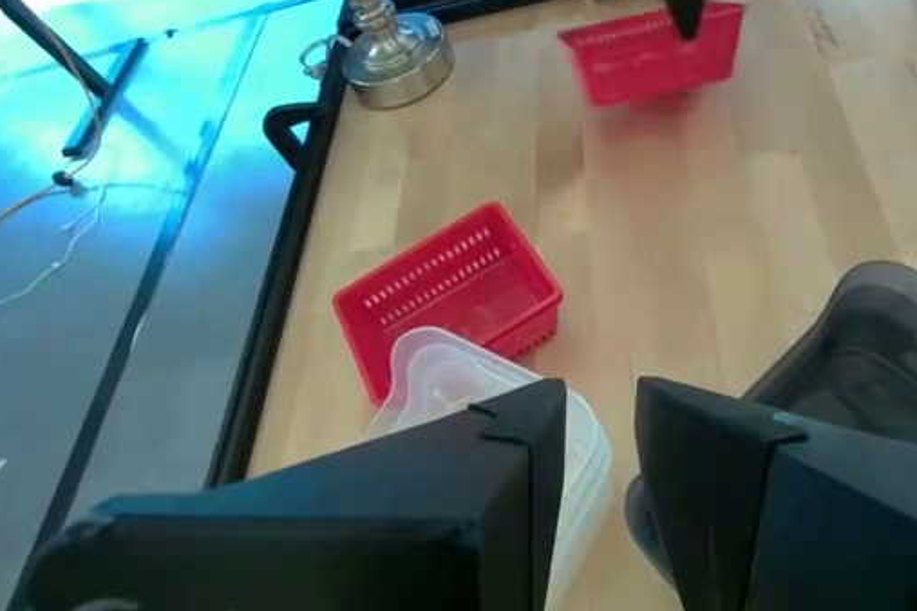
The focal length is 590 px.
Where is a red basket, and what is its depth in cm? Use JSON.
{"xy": [637, 60], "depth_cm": 51.7}
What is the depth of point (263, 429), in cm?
48.6
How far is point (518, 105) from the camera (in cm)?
64.9
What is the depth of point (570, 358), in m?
0.46
